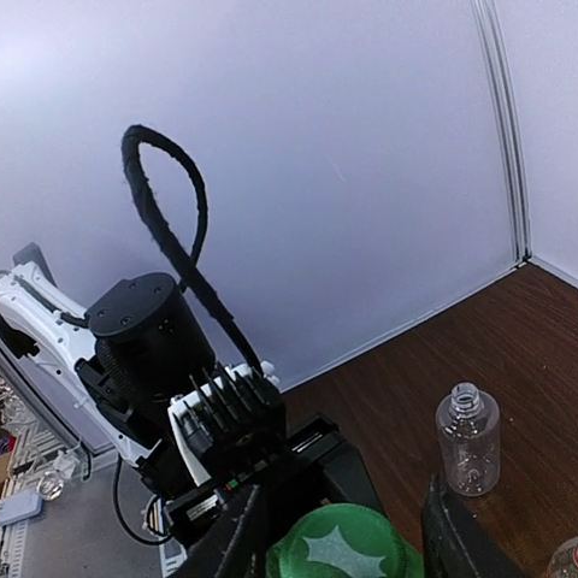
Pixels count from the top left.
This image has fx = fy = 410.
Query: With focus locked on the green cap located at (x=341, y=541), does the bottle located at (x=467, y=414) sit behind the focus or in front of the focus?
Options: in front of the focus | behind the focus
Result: behind the focus
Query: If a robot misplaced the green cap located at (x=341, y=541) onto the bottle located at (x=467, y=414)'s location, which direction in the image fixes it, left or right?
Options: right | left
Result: left
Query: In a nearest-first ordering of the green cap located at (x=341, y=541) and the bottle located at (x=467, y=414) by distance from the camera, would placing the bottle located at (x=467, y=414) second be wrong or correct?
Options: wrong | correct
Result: correct
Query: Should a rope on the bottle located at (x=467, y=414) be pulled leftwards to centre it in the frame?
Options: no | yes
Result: yes
